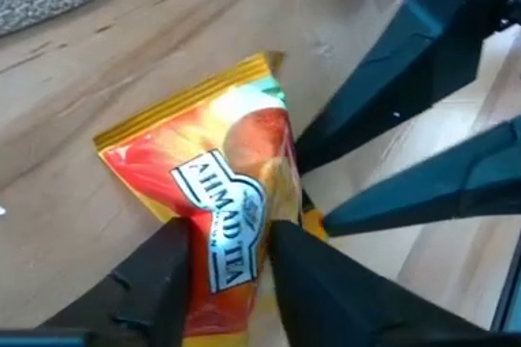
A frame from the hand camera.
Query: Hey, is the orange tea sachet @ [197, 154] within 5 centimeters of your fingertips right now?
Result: Yes.
